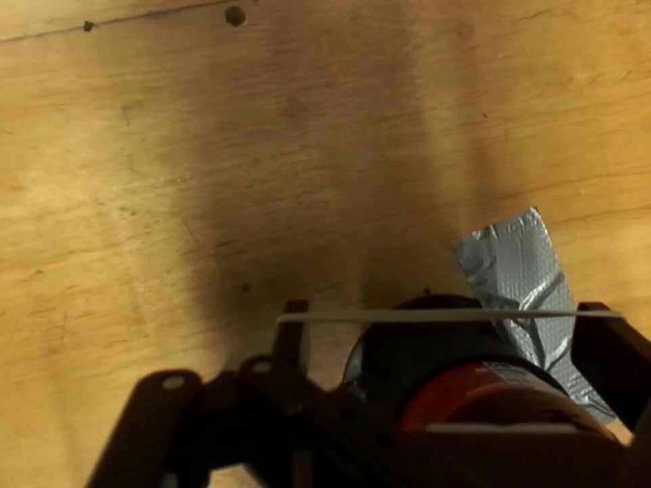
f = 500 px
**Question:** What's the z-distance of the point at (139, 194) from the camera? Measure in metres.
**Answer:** 0.252 m from the camera.

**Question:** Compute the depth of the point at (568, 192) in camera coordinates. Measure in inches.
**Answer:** It's roughly 10.1 in from the lens.

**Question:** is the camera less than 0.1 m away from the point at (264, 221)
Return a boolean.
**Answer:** False

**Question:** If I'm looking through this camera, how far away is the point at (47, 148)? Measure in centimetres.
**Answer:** Close to 24.9 cm.

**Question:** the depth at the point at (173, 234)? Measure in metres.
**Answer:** The camera is 0.254 m from the point at (173, 234).

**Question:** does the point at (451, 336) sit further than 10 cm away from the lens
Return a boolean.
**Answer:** True

